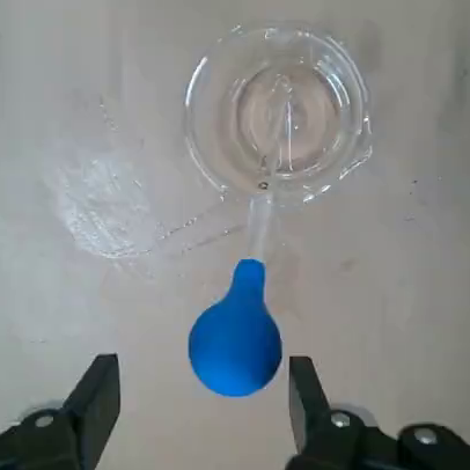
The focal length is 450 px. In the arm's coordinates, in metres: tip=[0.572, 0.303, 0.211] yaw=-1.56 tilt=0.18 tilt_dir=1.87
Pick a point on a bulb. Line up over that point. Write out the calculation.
Bulb: at (235, 343)
Going straight down, the gripper lands at: (206, 371)
Error right in the image ~ 0.011 m
Error up in the image ~ 0.013 m
Image right, in the arm's axes = (cos(yaw), sin(yaw)) = (cos(-1.56), sin(-1.56)) = (0.011, -1.000)
Image up, in the arm's axes = (-sin(yaw), cos(yaw)) = (1.000, 0.011)
Move = error right * image right + error up * image up = 0.011 * (0.011, -1.000) + 0.013 * (1.000, 0.011) = (0.013, -0.011) m
Goal = tip + move = (0.572, 0.303) + (0.013, -0.011) = (0.585, 0.292) m
Length of the move = sqrt(0.013**2 + (-0.011)**2) = 0.017 m
Already lined up (within 0.02 m)? 0.017 < 0.02, so yes
